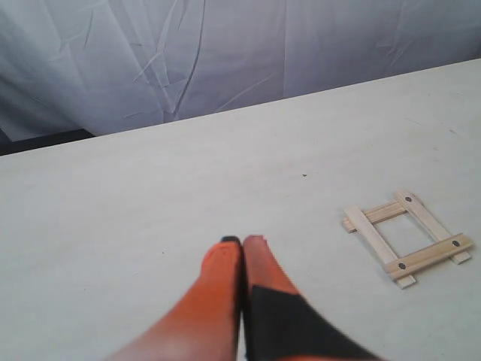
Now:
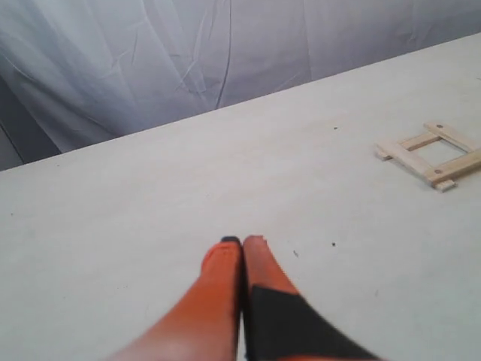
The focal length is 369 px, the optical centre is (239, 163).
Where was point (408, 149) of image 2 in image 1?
[374, 223]
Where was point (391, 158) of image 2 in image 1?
[357, 232]
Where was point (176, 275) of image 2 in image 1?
out of view
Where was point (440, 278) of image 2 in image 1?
out of view
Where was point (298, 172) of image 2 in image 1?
[261, 235]
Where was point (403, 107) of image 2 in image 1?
[374, 158]
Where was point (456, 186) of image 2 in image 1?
[416, 283]
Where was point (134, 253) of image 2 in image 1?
[74, 330]
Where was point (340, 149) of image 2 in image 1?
[306, 207]
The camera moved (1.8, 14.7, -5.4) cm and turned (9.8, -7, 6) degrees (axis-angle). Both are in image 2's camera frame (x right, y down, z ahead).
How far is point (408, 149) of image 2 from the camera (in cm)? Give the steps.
In image 1: (374, 223)
Lens distortion: small
Corrected for the turn = (374, 223) rotated by (-9.8, 7, -6) degrees = (445, 277)
Shift in y = 277 - 149 = 128 px
Pixels from centre = 277 - 163 = 114 px
Depth = (focal length · move down - pixels from centre · move ahead) / shift = (369 · 14.7 - 114 · (-5.4)) / 128 = (5424.3 - (-615.6)) / 128 = 6039.9 / 128 = 47.2 cm
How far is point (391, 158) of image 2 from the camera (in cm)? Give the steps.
In image 1: (357, 232)
Lens distortion: small
Corrected for the turn = (357, 232) rotated by (-9.8, 7, -6) degrees = (427, 289)
Shift in y = 289 - 158 = 131 px
Pixels from centre = 289 - 163 = 126 px
Depth = (focal length · move down - pixels from centre · move ahead) / shift = (369 · 14.7 - 126 · (-5.4)) / 131 = (5424.3 - (-680.4)) / 131 = 6104.7 / 131 = 46.6 cm
